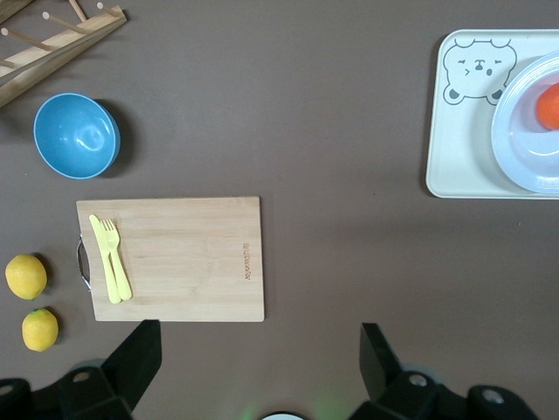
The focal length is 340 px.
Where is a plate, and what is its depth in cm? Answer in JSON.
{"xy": [525, 146], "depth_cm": 56.4}
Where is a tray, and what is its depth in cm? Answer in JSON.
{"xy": [463, 166], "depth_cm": 57.4}
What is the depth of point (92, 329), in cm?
67.1
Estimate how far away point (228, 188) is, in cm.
60.0
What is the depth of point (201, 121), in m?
0.577
